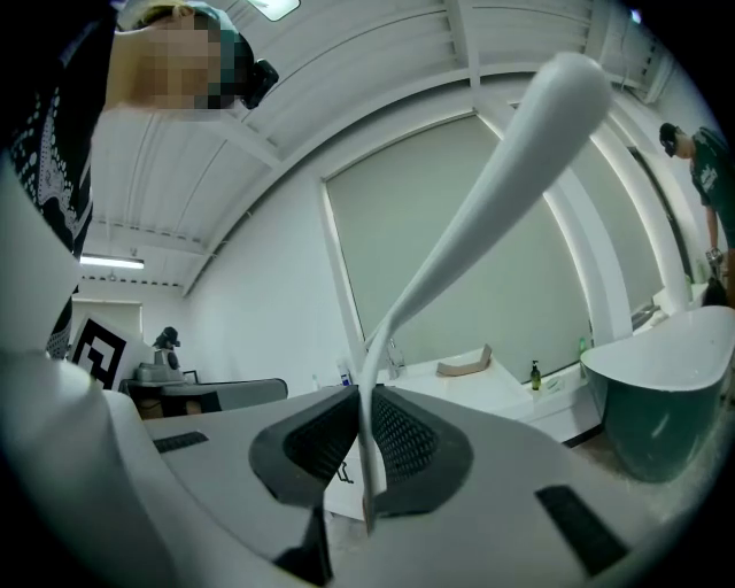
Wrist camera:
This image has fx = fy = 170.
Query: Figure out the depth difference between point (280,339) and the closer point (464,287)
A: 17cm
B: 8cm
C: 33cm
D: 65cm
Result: C
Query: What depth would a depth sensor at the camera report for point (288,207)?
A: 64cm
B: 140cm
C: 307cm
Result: B
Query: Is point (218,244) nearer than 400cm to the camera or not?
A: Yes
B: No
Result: A
